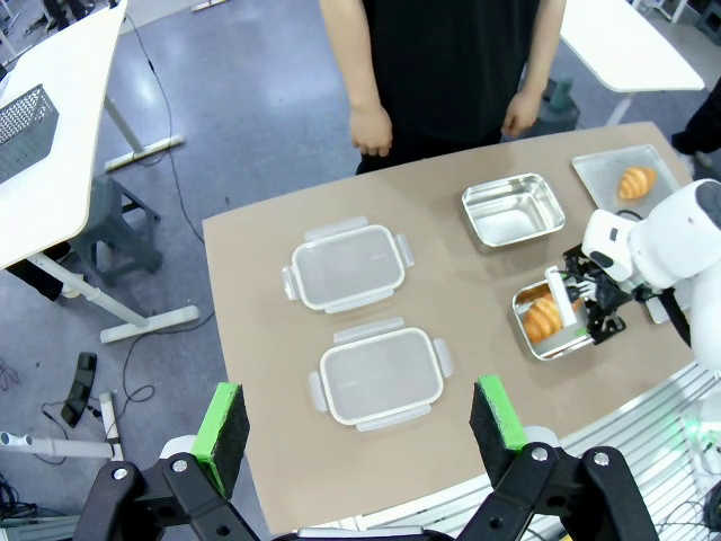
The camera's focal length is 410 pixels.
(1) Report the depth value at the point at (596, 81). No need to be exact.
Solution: 2.2 m
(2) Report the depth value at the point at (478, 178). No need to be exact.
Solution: 0.8 m
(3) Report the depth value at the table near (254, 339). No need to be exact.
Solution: 0.7 m
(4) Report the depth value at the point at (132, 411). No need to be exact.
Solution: 1.5 m
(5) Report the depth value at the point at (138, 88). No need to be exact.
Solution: 2.2 m
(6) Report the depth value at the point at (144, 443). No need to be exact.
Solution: 1.4 m
